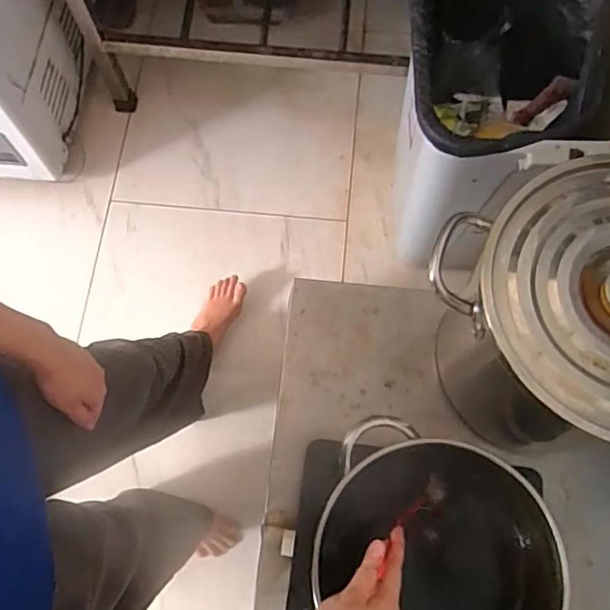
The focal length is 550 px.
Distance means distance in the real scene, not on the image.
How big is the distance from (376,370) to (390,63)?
74.8 centimetres

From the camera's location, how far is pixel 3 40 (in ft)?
3.41

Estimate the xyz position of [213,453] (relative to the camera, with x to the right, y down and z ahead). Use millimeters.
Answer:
(-195, 316, 1158)

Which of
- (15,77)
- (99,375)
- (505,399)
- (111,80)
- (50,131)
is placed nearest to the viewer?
(99,375)

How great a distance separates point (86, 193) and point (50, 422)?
90.5 centimetres

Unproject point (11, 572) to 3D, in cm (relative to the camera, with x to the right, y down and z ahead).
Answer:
(-22.3, 20.4, 40.9)

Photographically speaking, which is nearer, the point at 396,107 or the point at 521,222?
the point at 521,222

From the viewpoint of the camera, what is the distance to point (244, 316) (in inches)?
49.30

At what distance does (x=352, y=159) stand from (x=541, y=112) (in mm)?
451

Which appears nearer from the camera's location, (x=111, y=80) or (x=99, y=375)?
(x=99, y=375)

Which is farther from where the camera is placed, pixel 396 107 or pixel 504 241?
pixel 396 107

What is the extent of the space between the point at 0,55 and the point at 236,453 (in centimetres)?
89.1

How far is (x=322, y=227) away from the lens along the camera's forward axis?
4.381 ft

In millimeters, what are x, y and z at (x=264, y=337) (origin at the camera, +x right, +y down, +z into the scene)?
(-91, 75, 1244)

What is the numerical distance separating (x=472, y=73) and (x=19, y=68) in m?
0.89

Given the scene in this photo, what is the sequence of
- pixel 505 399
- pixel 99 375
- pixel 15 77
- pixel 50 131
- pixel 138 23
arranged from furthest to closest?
pixel 138 23 → pixel 50 131 → pixel 15 77 → pixel 505 399 → pixel 99 375

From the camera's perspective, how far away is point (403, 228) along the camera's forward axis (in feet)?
4.29

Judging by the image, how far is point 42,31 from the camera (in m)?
1.14

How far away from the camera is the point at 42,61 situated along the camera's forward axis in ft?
3.82

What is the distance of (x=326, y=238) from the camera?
52.35 inches

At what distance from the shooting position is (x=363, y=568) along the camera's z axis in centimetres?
46.9

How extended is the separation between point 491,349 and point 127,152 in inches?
41.87

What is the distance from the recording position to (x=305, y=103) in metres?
1.42
